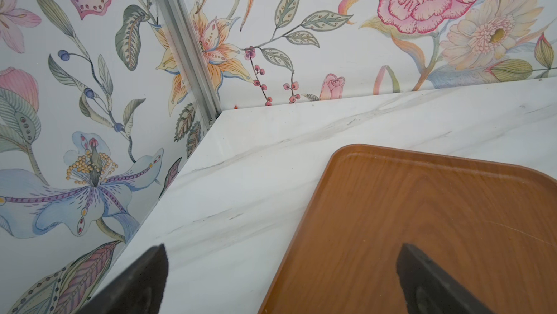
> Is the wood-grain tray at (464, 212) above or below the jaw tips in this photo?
above
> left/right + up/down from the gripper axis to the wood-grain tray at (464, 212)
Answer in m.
right by 0.175, then down by 0.088
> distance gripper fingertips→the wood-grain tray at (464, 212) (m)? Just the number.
0.224
